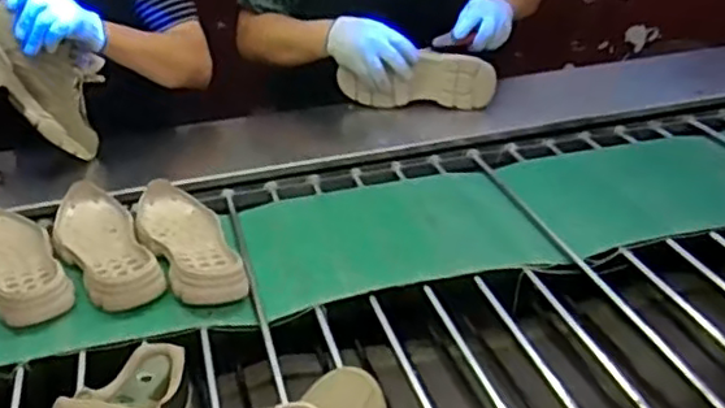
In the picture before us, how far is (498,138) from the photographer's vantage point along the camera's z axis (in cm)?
130.3

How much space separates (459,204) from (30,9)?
68.2 centimetres

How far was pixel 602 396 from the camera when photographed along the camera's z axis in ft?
3.99

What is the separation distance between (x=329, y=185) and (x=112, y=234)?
0.34 meters

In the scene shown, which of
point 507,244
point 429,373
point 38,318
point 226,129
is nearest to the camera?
point 38,318

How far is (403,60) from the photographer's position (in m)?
1.33

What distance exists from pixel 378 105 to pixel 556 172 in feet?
1.16

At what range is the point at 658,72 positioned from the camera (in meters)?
1.46

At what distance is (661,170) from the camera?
1206 mm

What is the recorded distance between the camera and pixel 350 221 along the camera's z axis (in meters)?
1.10

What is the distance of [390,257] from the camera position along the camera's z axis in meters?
1.00

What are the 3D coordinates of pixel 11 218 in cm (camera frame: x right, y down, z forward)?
(-49.7, 2.1, 105.6)

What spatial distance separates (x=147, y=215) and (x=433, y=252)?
40.6 centimetres

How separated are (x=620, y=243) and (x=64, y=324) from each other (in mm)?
717

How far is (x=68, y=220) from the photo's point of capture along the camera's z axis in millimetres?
1057

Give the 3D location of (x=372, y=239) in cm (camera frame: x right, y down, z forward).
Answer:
(1.3, 5.0, 105.2)

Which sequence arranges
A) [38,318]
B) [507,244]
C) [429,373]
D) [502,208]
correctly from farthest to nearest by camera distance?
[429,373]
[502,208]
[507,244]
[38,318]

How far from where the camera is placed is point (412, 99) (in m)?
1.36

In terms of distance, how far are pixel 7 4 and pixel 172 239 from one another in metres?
0.42

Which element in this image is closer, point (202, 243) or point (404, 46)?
point (202, 243)

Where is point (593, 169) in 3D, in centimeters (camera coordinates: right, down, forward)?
(36.7, -5.5, 121.6)

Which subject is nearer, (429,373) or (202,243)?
(202,243)

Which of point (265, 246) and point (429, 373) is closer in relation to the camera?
point (265, 246)
